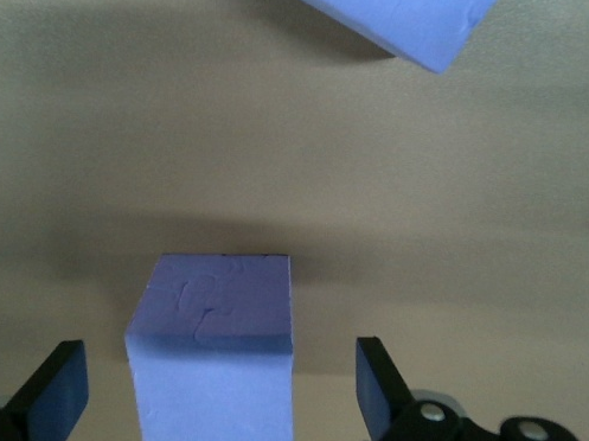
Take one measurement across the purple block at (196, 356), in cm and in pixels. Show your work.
Actual size: about 5.8 cm
Endpoints: (128, 356), (292, 356)
Size in pixels = 292 - 128 = 164 px
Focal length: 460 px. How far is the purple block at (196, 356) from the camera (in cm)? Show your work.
Depth = focal length * actual size / size in pixels = 460 * 5.8 / 164 = 16.3 cm
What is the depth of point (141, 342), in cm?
16.3
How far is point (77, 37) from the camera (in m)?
0.19
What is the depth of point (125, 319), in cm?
23.6
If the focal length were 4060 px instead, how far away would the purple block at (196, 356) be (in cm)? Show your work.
Depth = focal length * actual size / size in pixels = 4060 * 5.8 / 164 = 143.6 cm
